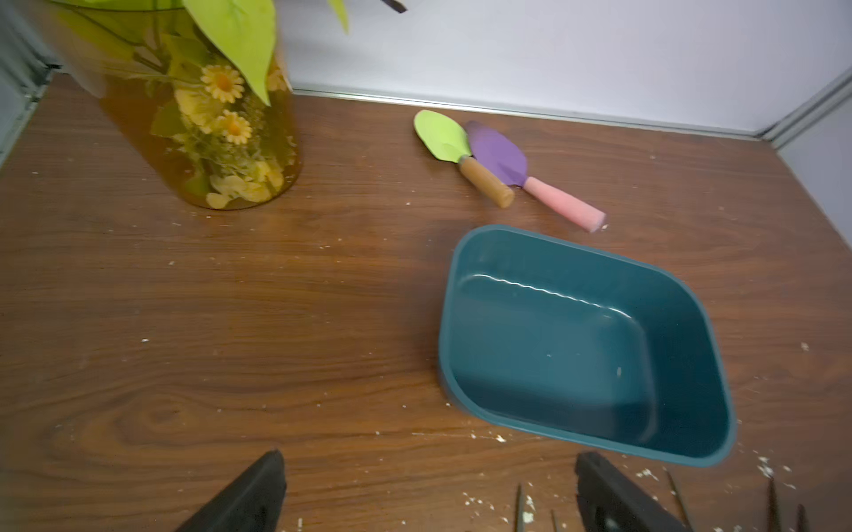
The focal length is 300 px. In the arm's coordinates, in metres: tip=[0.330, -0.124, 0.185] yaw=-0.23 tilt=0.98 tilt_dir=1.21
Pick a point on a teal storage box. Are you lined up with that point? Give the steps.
Teal storage box: at (581, 351)
Where the gripper would land, going straight down: (385, 462)
Offset right in the image ≈ 0.192 m
Offset up in the image ≈ 0.092 m
Image right, in the arm's axes = (cos(yaw), sin(yaw)) = (cos(-0.23), sin(-0.23)) = (0.974, -0.228)
Image up, in the arm's axes = (-sin(yaw), cos(yaw)) = (0.228, 0.974)
Move = offset right × image right + offset up × image up = 0.192 × (0.974, -0.228) + 0.092 × (0.228, 0.974) = (0.208, 0.046) m
New position = tip + move = (0.330, -0.124) + (0.208, 0.046) = (0.538, -0.078) m
Length of the move = √(0.208² + 0.046²) = 0.213 m
Lined up (within 0.02 m)? 0.213 ≥ 0.02, so no
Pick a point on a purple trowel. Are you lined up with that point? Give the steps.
Purple trowel: at (495, 150)
Where the gripper would land, going straight down: (385, 462)
Offset right in the image ≈ 0.126 m
Offset up in the image ≈ 0.351 m
Image right, in the arm's axes = (cos(yaw), sin(yaw)) = (cos(-0.23), sin(-0.23)) = (0.974, -0.228)
Image up, in the arm's axes = (-sin(yaw), cos(yaw)) = (0.228, 0.974)
Move = offset right × image right + offset up × image up = 0.126 × (0.974, -0.228) + 0.351 × (0.228, 0.974) = (0.203, 0.313) m
New position = tip + move = (0.330, -0.124) + (0.203, 0.313) = (0.533, 0.189) m
Length of the move = √(0.203² + 0.313²) = 0.373 m
Lined up (within 0.02 m)? 0.373 ≥ 0.02, so no
